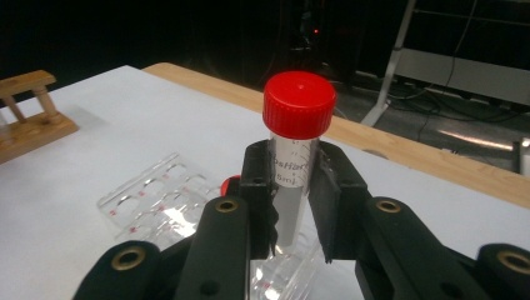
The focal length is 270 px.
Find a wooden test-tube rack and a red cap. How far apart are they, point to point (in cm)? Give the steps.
Wooden test-tube rack: pixel (38, 129), depth ~ 38.1 cm
Red cap: pixel (299, 105), depth ~ 6.1 cm
Gap in the image plane ~ 32.8 cm
Depth gap = 38.1 - 6.1 = 32.0 cm
Total distance = sqrt(gap in the image plane**2 + depth gap**2) = sqrt(32.8**2 + 32.0**2) = 45.8 cm
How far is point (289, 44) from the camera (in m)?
1.679
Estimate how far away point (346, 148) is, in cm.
38.0
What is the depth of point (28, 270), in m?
0.236
